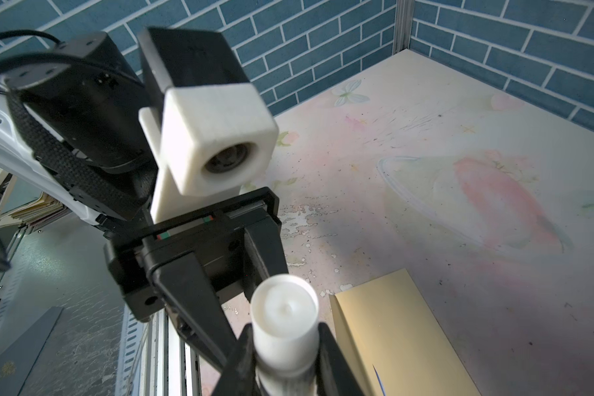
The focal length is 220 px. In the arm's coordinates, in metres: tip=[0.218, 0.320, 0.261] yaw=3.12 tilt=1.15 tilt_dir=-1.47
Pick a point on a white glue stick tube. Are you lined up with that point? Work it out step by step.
White glue stick tube: pixel (284, 301)
Where the gripper would land if lowered vertically: (280, 335)
Offset right in the picture ≈ 0.009 m
Offset up in the picture ≈ 0.004 m
Picture right, in the arm's axes = (cos(yaw), sin(yaw)) = (cos(3.12), sin(3.12)) = (-1.000, 0.022)
Picture up, in the arm's axes = (-sin(yaw), cos(yaw)) = (-0.022, -1.000)
Move = offset right × picture right + offset up × picture up = 0.009 × (-1.000, 0.022) + 0.004 × (-0.022, -1.000) = (-0.009, -0.004) m
Goal = tip + move = (0.218, 0.320) + (-0.009, -0.004) = (0.209, 0.316) m
Distance to move = √((-0.009)² + (-0.004)²) = 0.010 m
Lined up (within 0.02 m)? 0.010 < 0.02, so yes
